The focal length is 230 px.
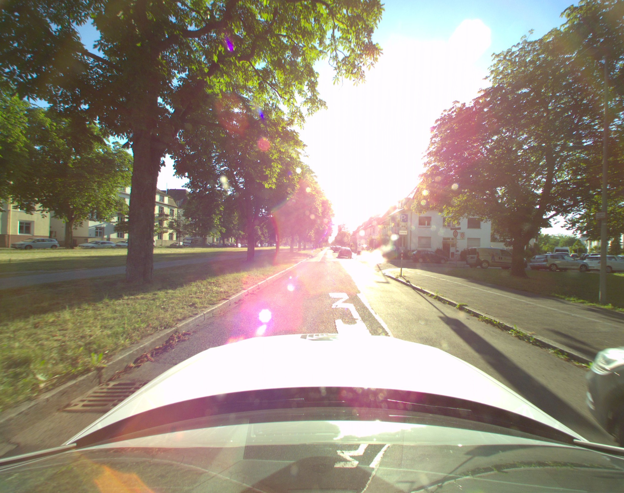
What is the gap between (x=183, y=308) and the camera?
17.0 ft

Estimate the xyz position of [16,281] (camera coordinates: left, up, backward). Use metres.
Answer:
(9.10, -1.09, -7.08)

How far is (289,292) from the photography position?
8034mm

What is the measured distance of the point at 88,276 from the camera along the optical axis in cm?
853

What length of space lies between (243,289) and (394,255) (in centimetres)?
2574

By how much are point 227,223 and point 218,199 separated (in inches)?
2374

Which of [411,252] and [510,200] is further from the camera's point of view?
[411,252]

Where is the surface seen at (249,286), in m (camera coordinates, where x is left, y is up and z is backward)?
(2.37, -1.45, -8.29)

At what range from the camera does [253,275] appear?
10.2 metres

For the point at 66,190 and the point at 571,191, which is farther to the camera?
the point at 66,190

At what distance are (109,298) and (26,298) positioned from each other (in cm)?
160

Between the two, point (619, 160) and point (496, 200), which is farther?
point (496, 200)

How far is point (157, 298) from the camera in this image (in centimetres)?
573

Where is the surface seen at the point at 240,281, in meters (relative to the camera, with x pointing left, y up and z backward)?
(2.85, -1.33, -8.78)

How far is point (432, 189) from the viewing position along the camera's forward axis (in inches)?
480

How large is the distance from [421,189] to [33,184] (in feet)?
113

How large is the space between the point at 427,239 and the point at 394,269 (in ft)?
60.3

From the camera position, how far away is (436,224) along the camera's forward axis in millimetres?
31967

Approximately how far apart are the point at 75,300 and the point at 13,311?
885mm

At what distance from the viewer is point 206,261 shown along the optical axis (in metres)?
17.4

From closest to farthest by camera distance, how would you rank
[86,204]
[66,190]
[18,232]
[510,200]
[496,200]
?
[510,200] → [496,200] → [66,190] → [86,204] → [18,232]

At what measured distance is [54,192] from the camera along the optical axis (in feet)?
80.1

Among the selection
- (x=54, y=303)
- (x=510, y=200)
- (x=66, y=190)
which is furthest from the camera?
(x=66, y=190)
